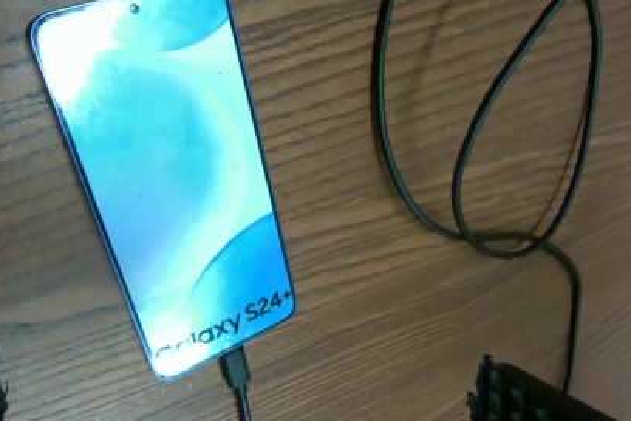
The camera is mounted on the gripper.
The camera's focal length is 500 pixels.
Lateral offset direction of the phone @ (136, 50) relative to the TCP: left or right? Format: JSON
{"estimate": "left"}
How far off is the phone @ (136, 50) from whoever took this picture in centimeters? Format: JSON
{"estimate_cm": 18.3}
